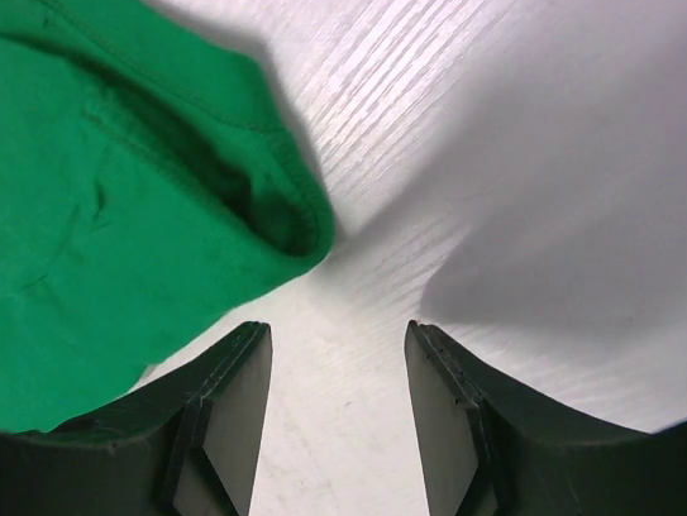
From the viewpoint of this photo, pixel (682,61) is 9.9 cm away.
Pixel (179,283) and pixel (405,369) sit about 8.3 cm from each other.
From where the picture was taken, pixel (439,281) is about 14.5 cm away.
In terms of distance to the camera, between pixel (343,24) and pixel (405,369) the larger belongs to pixel (405,369).
